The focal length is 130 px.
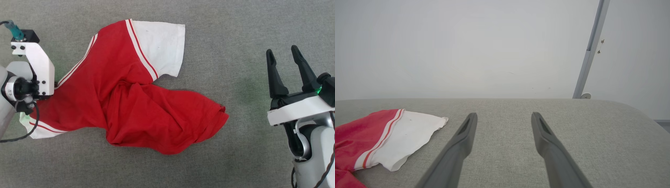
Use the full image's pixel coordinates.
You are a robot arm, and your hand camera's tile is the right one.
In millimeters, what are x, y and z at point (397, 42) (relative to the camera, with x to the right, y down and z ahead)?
(-366, -181, 457)

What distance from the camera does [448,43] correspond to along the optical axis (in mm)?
458

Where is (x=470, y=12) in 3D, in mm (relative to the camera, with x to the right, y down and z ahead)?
(-99, -253, 409)

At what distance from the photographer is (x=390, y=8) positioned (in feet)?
1.320

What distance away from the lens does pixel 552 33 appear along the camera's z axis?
1.433 ft

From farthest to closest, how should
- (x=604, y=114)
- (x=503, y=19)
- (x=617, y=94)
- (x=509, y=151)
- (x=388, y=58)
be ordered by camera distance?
(x=617, y=94) → (x=388, y=58) → (x=503, y=19) → (x=604, y=114) → (x=509, y=151)

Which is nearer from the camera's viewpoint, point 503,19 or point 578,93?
point 503,19

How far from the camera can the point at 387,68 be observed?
50.8 centimetres

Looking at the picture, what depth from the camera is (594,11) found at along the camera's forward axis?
15.71 inches

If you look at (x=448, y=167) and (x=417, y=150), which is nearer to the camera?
(x=448, y=167)

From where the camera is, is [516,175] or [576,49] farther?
[576,49]

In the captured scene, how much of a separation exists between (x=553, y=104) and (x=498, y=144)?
197 millimetres

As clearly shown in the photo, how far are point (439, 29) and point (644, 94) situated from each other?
2.978 ft

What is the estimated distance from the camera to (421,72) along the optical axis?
0.514 metres

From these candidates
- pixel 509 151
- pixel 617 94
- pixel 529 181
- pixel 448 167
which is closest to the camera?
pixel 448 167

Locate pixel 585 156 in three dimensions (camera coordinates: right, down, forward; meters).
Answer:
(0.138, 0.104, 0.222)

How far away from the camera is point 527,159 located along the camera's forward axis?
0.721 feet

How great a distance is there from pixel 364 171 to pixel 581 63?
2.055 ft

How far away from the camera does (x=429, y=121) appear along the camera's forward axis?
0.301m

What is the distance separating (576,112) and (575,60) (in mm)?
242

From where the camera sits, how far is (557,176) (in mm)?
62

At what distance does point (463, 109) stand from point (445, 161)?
0.281 m

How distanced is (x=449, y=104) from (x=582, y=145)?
0.322 meters
